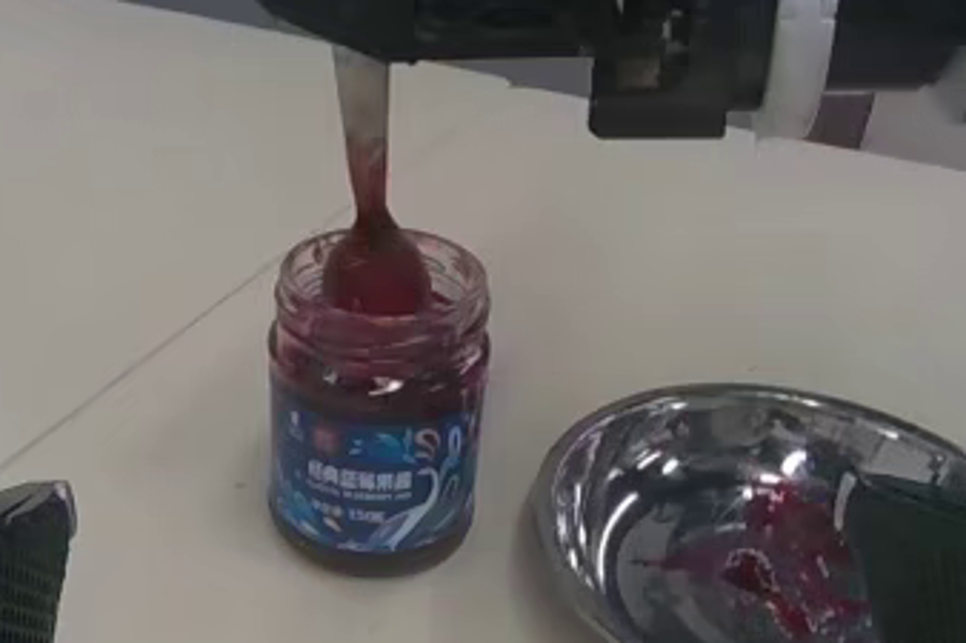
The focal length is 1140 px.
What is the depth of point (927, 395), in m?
0.390
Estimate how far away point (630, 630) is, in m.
0.269
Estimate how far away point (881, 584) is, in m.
0.095
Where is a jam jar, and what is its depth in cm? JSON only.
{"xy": [378, 395], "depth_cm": 26.9}
